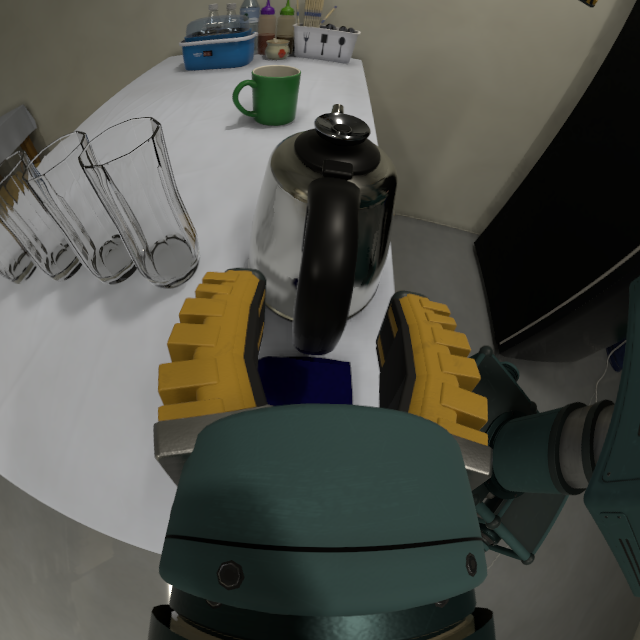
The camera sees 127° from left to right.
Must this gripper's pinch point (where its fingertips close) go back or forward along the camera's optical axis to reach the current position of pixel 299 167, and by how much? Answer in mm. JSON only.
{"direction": "forward", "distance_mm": 40}

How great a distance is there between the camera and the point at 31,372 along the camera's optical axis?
0.666ft

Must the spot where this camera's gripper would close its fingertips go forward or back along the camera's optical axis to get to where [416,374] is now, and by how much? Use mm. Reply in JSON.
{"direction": "back", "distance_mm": 36}

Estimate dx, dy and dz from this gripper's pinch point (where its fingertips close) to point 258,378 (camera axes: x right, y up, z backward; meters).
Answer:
(-0.018, -0.013, 0.046)

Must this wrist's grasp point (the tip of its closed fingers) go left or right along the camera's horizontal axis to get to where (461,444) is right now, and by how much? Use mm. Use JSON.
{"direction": "right", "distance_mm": 32}

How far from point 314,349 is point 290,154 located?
125 millimetres

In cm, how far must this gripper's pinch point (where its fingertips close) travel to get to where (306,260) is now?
3.7

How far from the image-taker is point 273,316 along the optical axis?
0.27m

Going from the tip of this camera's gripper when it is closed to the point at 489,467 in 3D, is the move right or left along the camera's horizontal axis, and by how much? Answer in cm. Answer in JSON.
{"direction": "right", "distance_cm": 3.8}

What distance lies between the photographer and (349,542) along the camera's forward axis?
2.8 centimetres

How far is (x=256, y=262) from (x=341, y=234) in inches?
4.54

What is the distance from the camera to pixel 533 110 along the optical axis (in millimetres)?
707

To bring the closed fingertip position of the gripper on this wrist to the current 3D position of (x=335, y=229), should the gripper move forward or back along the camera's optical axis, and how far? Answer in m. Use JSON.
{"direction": "forward", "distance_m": 0.018}

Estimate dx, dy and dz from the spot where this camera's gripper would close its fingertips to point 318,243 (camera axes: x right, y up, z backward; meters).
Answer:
(-0.003, 0.039, -0.017)

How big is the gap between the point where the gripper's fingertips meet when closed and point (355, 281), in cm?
10.8

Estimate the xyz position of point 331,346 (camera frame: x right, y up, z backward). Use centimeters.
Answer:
(0.7, -1.6, -16.9)

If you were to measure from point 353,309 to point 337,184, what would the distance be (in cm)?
13.1

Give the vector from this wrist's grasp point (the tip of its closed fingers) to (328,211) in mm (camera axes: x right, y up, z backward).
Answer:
(2, 56, -20)

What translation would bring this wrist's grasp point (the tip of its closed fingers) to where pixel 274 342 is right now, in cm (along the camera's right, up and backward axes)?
(-4.3, -1.9, -14.0)

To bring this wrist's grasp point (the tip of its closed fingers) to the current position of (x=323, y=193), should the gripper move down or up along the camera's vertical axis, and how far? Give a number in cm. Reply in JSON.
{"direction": "up", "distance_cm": 6.8}
